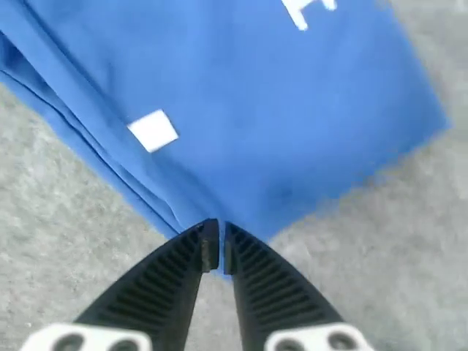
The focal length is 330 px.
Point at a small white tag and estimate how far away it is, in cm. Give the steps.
Pixel: (153, 129)
Opposite edges: (138, 139), (169, 122)
Size in the image = √((169 − 138)² + (139 − 122)²) = 35 px
Actual size ≈ 1.8 cm
Depth = focal length × actual size / size in the image = 330 × 1.8 / 35 = 17.0 cm
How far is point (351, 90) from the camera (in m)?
0.163
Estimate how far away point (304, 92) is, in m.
0.162
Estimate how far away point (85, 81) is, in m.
0.152
